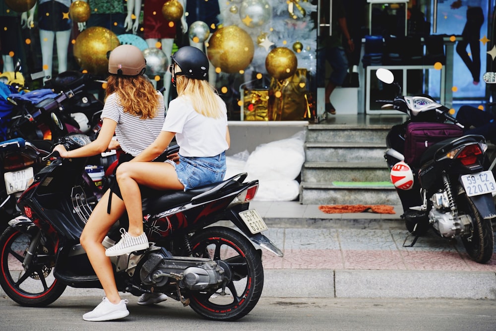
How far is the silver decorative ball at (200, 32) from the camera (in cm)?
1655.8
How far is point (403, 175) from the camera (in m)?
11.312
